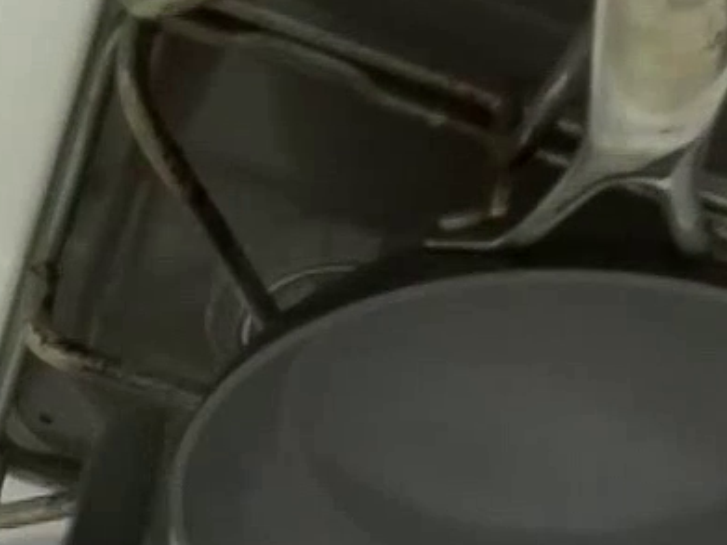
**Next: the point at column 103, row 270 or the point at column 144, row 445, which is closer to the camera?**
The point at column 144, row 445.

**Determine whether the point at column 638, row 181 is located at a distance greater than 10 centimetres from the camera.**
Yes.

**The point at column 144, row 445 from the point at column 103, row 270, distance? [centimeters]**
28.7 centimetres.

**I want to know how far the point at column 638, row 181 is from the point at column 458, row 134. [centimeters]**
11.4 centimetres.

**Estimate the camera's range to the point at column 25, row 86. [centimeters]**
37.5 centimetres.

**Tell me how far into the scene the point at column 212, row 305 sits, measured from the camera. [centimeters]**
42.8 centimetres.

**Report the depth value at the point at column 348, row 465. [centimeters]**
38.6 centimetres.

**Give the depth of the point at column 458, row 134 relative to the camera. [centimeters]**
37.2 centimetres.

